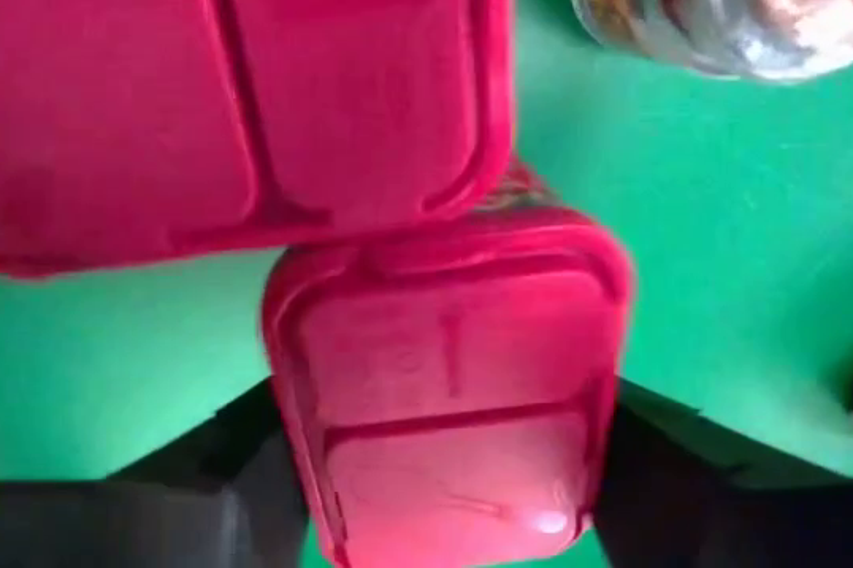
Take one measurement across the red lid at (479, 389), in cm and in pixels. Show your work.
True span: about 4.7 cm
Endpoints: (284, 418), (615, 370)
Span in the image = sqrt((615 - 284)^2 + (418 - 370)^2) = 334 px
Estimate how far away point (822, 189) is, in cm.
14.9
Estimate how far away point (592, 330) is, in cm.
6.8
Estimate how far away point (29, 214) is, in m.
0.057
